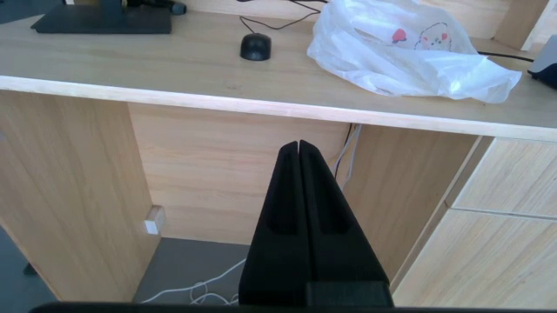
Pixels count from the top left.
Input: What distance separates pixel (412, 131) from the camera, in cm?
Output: 54.4cm.
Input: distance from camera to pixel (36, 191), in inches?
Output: About 23.4in.
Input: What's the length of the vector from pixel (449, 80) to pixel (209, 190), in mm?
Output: roughly 925mm
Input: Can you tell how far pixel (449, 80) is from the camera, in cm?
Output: It's roughly 33.2cm from the lens.
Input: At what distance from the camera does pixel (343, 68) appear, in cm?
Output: The depth is 41.4cm.
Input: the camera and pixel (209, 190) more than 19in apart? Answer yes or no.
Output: Yes.
